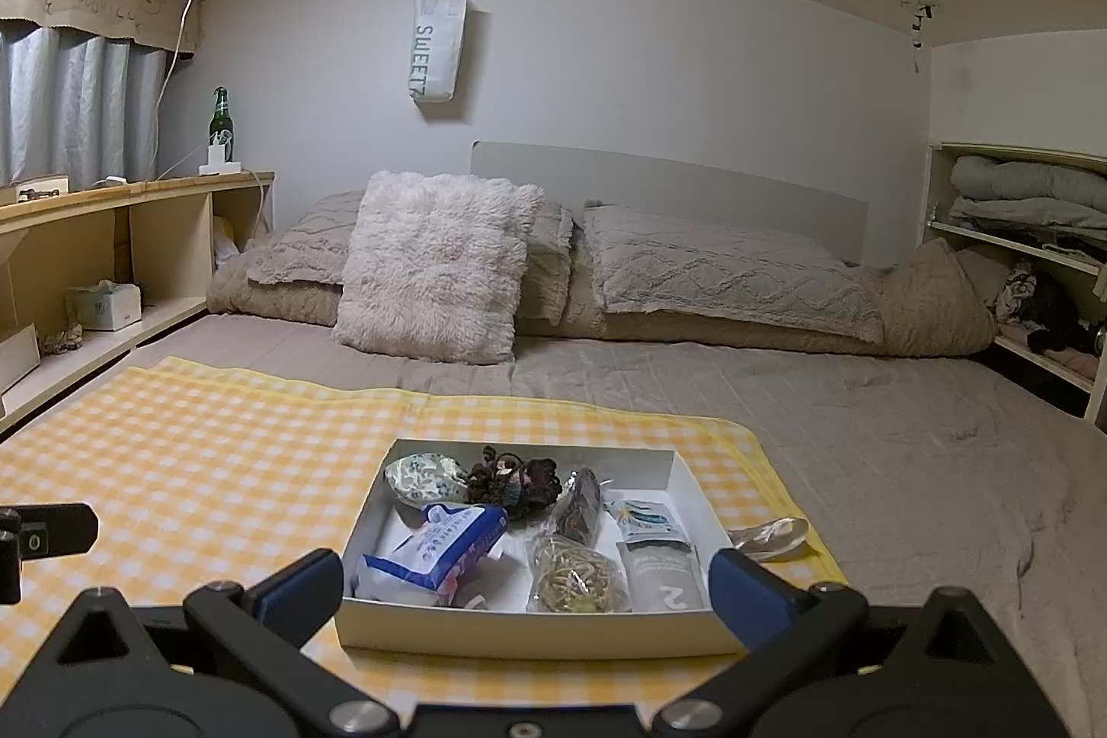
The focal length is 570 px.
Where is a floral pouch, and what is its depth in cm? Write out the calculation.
Position in the image: (423, 479)
Opposite edges: (390, 486), (465, 475)
Size in pixels = √((465 - 390)² + (486 - 475)²) = 76 px
Physical size ≈ 7.8 cm
Depth = focal length · physical size / size in pixels = 570 · 7.8 / 76 = 58.5 cm
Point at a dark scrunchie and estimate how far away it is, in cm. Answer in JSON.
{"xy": [513, 479], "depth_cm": 55.3}
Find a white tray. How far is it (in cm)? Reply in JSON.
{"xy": [518, 633], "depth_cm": 37.5}
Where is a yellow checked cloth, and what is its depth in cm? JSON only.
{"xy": [175, 447], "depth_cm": 61.4}
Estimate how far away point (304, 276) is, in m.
1.101
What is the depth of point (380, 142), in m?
1.352
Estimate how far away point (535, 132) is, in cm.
135.2
